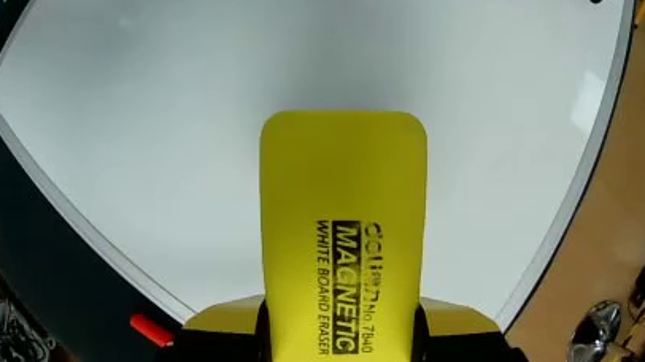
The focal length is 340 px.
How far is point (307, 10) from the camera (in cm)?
23.8
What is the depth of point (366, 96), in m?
0.237
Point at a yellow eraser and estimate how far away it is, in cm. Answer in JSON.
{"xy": [345, 215], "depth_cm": 9.5}
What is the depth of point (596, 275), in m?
0.248
